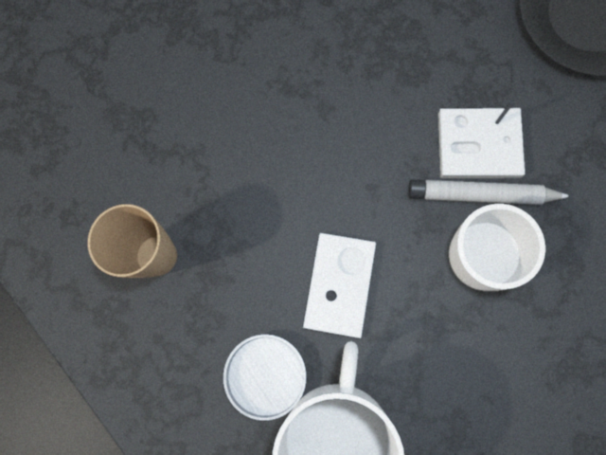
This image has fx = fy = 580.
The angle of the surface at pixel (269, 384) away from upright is 90°.
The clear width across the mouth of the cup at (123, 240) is 53 mm.
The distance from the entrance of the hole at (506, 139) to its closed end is 4 mm.
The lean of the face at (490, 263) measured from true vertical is 90°.
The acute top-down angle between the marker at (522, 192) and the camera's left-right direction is 4°.
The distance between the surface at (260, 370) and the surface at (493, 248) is 228 mm.
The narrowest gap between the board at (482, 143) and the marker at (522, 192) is 5 mm.
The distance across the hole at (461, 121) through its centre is 13 mm.
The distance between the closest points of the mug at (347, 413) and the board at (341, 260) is 22 mm.
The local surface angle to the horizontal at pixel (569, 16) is 0°.
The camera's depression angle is 78°.
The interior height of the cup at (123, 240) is 82 mm.
